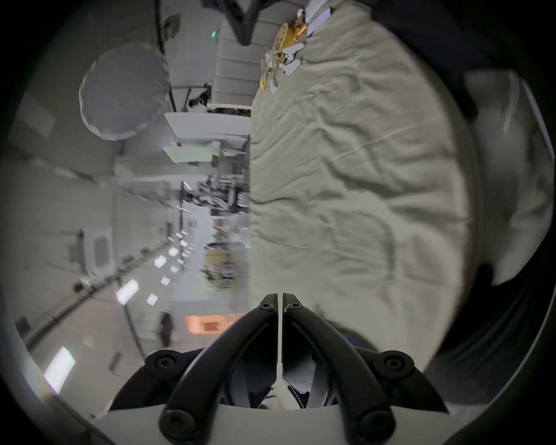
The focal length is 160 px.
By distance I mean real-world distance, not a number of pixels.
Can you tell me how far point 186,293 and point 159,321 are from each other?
5.982ft

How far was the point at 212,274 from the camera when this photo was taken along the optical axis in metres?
5.92

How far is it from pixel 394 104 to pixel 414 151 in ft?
0.26

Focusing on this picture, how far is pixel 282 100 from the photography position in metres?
0.50

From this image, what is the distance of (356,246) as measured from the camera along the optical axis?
256 millimetres

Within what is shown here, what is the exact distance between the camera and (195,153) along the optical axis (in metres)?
3.71

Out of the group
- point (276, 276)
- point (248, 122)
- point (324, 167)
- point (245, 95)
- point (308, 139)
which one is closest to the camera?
point (324, 167)

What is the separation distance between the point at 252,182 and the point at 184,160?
440.7 cm

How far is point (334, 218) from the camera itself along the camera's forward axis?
30.5 centimetres

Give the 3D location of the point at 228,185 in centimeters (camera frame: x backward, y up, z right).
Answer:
(-416.9, 99.9, -133.1)

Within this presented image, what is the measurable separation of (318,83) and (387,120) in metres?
0.25

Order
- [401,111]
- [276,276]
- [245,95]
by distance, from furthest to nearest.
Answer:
[245,95], [276,276], [401,111]

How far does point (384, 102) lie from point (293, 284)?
0.48 metres

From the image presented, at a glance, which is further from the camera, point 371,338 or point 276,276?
point 276,276

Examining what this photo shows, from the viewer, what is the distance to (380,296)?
20.4cm

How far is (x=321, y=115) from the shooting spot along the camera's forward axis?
1.040 feet

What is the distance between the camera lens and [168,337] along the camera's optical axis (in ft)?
15.21

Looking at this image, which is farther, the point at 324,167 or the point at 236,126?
the point at 236,126

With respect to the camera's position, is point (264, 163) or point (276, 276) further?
point (264, 163)

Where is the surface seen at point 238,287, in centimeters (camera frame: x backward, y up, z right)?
(-514.9, -214.9, -134.1)

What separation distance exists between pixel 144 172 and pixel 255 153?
633.3 cm

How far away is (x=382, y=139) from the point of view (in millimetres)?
192

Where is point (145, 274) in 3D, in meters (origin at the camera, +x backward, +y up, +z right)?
(-5.545, -2.286, -5.876)
